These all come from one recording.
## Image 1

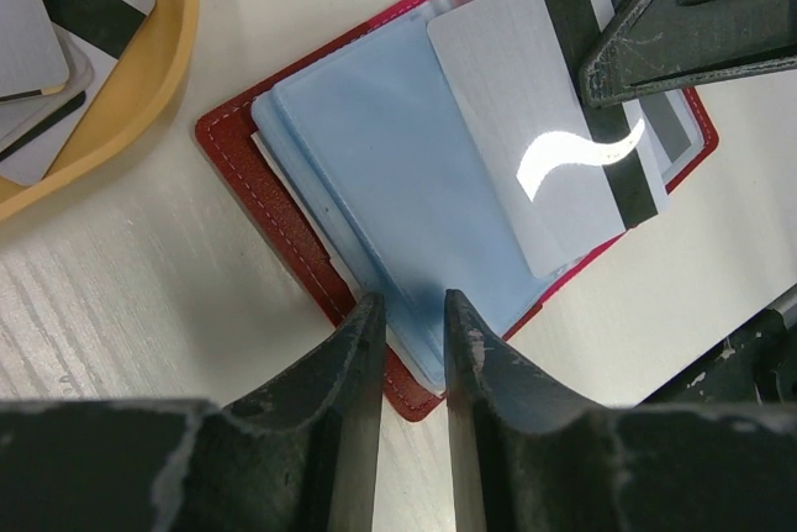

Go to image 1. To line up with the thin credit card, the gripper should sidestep right.
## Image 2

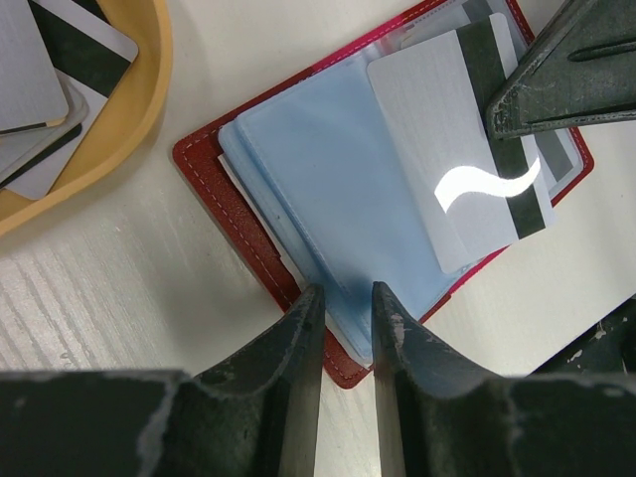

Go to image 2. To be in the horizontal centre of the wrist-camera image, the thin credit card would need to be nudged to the left.
